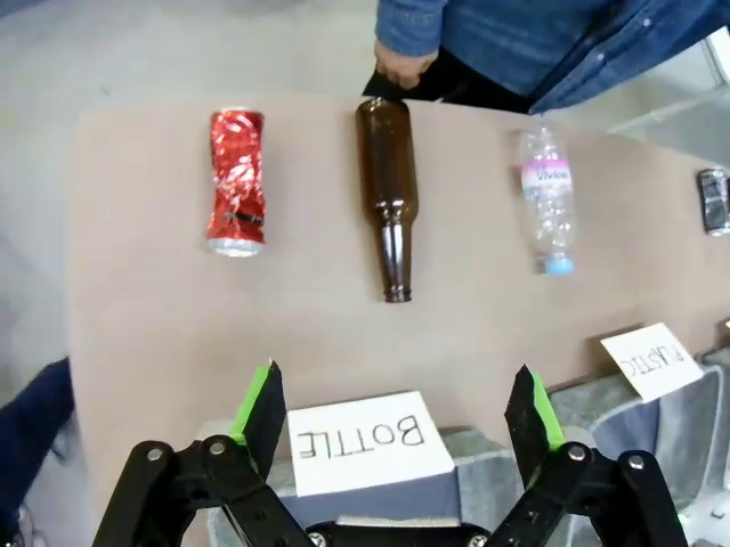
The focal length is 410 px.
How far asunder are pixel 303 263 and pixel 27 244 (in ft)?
3.274

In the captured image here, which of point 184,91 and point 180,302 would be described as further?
point 184,91

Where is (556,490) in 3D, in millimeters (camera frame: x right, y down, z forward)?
(45, 47, 77)

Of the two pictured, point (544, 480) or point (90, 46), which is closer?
point (544, 480)

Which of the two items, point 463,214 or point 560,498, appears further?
point 463,214

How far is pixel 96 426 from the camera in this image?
0.299m

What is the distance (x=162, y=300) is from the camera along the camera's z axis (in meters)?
0.328

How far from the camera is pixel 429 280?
0.419 metres

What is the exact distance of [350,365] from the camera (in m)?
0.382

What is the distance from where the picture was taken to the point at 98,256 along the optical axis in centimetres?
30.8

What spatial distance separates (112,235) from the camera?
12.34 inches

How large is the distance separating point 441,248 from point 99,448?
0.388 meters

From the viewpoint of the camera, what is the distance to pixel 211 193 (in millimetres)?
346

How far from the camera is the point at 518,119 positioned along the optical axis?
18.95 inches

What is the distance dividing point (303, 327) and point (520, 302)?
0.256m

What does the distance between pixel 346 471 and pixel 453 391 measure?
0.169 m

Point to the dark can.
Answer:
(714, 202)

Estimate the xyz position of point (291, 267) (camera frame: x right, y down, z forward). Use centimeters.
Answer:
(-5.8, -1.4, 37.0)
